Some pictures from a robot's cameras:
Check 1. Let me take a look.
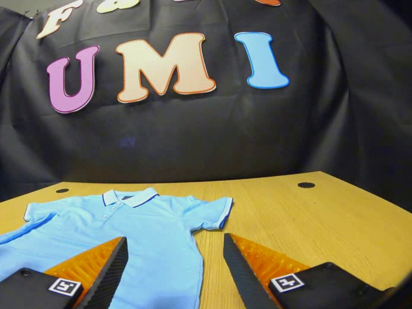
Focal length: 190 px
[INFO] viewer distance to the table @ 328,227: 0.280 m
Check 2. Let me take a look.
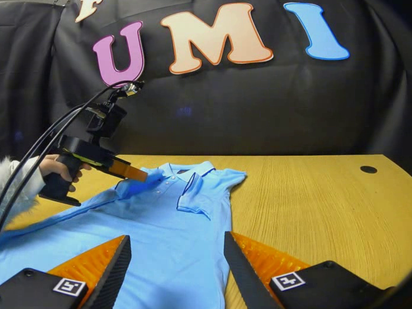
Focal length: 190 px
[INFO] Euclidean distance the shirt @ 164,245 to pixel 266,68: 0.606 m
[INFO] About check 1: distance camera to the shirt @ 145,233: 0.309 m
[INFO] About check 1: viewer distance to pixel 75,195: 0.494 m
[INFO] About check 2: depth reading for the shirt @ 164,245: 0.245 m
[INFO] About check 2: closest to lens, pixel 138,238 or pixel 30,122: pixel 138,238
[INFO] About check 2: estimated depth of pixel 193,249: 0.235 m
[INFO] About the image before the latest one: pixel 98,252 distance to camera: 0.100 m
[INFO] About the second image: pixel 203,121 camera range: 0.656 m
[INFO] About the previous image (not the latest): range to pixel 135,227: 0.328 m
